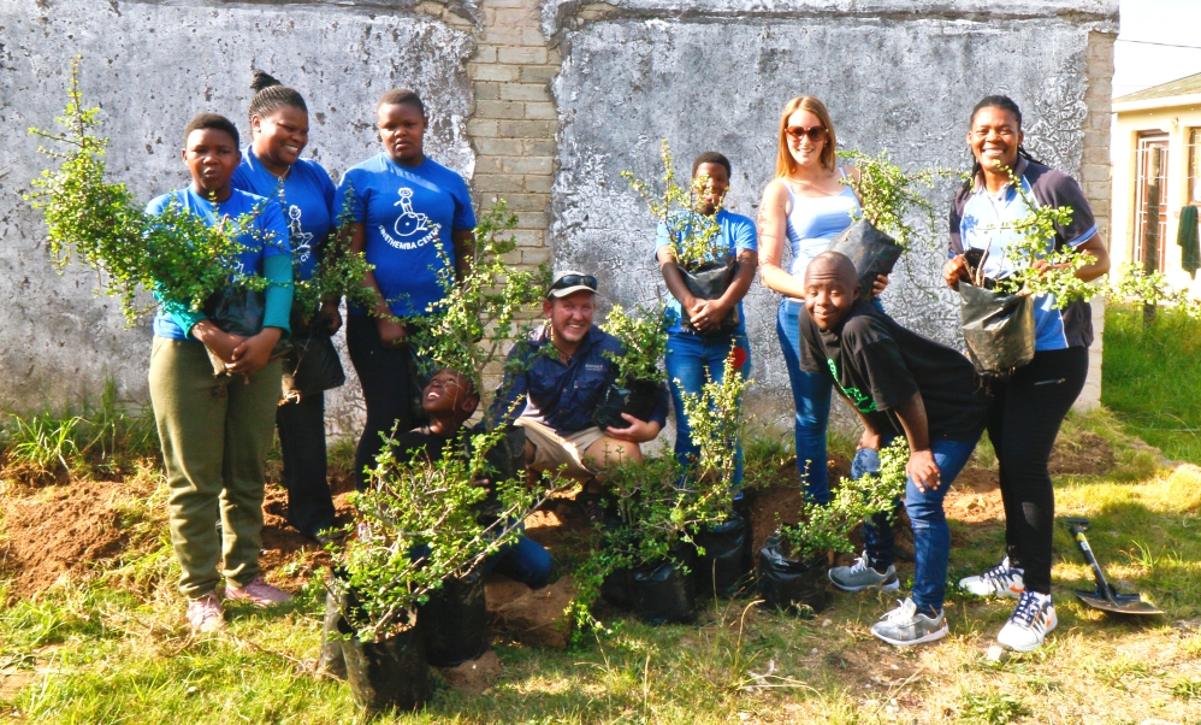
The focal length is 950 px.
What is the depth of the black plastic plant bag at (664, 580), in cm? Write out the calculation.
Opposite edges: (681, 542), (681, 623)
Real span ≈ 32.6 cm
Span in the image = 623 − 542 = 81 px
Distance = focal length × real span / span in the image = 950 × 32.6 / 81 = 382.3 cm
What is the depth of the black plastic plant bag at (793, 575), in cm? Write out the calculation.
Opposite edges: (778, 532), (778, 609)
Real span ≈ 31.5 cm
Span in the image = 609 − 532 = 77 px
Distance = focal length × real span / span in the image = 950 × 31.5 / 77 = 388.6 cm
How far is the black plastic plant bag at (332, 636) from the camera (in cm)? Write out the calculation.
Opposite edges: (329, 592), (333, 675)
Real span ≈ 28.7 cm
Span in the image = √((333 − 329)² + (675 − 592)²) = 83 px
Distance = focal length × real span / span in the image = 950 × 28.7 / 83 = 328.5 cm
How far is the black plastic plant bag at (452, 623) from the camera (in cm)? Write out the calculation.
Opposite edges: (452, 577), (452, 666)
Real span ≈ 32.1 cm
Span in the image = 666 − 577 = 89 px
Distance = focal length × real span / span in the image = 950 × 32.1 / 89 = 342.6 cm
